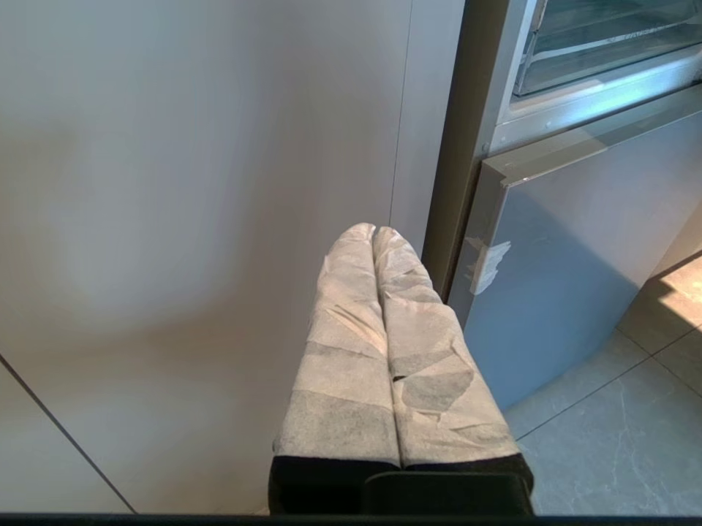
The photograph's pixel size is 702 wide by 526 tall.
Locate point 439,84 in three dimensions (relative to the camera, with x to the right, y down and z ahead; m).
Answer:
(0.096, -0.199, 0.535)

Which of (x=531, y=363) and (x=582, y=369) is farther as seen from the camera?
(x=582, y=369)

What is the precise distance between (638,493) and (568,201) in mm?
837

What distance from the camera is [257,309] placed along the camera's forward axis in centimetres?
61.3

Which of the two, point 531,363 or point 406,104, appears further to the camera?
point 531,363

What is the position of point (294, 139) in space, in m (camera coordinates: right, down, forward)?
(-0.058, -0.124, 0.476)

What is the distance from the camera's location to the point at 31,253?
0.404 meters

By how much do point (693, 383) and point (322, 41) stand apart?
55.54 inches

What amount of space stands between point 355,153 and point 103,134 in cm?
25.8

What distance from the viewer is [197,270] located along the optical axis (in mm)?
518

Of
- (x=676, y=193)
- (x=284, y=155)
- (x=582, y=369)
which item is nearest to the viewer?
(x=284, y=155)

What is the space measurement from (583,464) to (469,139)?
93.7 cm

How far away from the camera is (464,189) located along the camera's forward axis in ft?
2.130

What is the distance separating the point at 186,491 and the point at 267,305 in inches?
17.67

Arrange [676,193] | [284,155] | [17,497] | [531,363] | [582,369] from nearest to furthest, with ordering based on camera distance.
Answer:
1. [284,155]
2. [17,497]
3. [676,193]
4. [531,363]
5. [582,369]

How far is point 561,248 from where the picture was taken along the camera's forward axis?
76.6 cm

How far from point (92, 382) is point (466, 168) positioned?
533 millimetres

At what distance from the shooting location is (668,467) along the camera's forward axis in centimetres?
116.1

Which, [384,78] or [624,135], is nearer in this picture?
[384,78]

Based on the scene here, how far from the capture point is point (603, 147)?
0.647 m

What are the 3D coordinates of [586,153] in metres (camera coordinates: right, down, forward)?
(0.305, -0.143, 0.635)

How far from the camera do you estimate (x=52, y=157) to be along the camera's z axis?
0.364m

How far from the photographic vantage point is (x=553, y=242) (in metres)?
0.741
